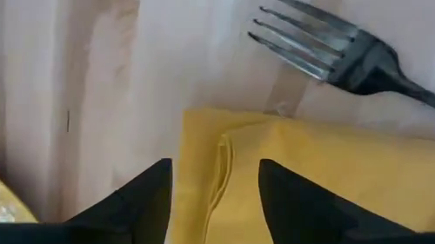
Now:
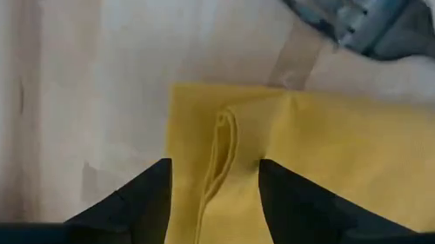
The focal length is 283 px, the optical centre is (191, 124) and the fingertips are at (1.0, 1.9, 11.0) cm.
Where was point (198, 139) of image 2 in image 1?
[206, 153]
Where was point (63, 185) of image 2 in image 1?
[96, 187]
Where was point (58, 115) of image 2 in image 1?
[96, 131]
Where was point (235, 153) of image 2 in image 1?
[232, 169]
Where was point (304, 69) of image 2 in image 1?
[295, 99]
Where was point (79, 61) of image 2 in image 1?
[115, 90]
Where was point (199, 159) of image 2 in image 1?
[207, 170]
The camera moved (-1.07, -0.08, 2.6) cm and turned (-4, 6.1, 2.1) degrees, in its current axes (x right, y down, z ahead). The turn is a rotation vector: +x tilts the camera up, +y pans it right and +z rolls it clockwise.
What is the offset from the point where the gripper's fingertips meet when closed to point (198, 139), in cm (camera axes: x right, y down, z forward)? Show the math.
Same point in image 1: (206, 153)
Lens distortion: small
Without the rotation = (206, 153) rotated by (4, -6.1, -2.1) degrees = (177, 133)
Shift in x = 177 - 198 = -21 px
Pixels from centre = 177 - 191 = -14 px
Depth = (focal length × move right - pixels from centre × move ahead) / shift = (283 × (-1.07) - (-14) × 2.6) / (-21) = (-302.81 - (-36.4)) / (-21) = -266.41 / (-21) = 12.7 cm
Right of the camera = (x - centre x) × depth / focal length = (198 - 191) × 12.7 / 283 = 0.3 cm
Down from the camera = (y - centre y) × depth / focal length = (139 - 124) × 12.7 / 283 = 0.7 cm
From the fingertips = (right, down, depth) - fingertips = (0.3, 0.7, 12.7) - (1.0, 1.9, 11.0) = (-0.7, -1.2, 1.7) cm
If I closed now, would that point be between the fingertips? no
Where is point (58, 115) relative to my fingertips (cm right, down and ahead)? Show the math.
Same point in image 1: (96, 131)
Lens distortion: small
Without the rotation = (96, 131) rotated by (4, -6.1, -2.1) degrees = (61, 115)
Shift in x = 61 - 58 = 3 px, too small to triangulate
Depth by eye ≈ 12.8 cm
Right of the camera = (x - centre x) × depth / focal length = (58 - 191) × 12.8 / 283 = -6.0 cm
Down from the camera = (y - centre y) × depth / focal length = (115 - 124) × 12.8 / 283 = -0.4 cm
From the fingertips = (right, down, depth) - fingertips = (-6.0, -0.4, 12.8) - (1.0, 1.9, 11.0) = (-7.0, -2.3, 1.8) cm
If I closed now, would that point be between the fingertips? no
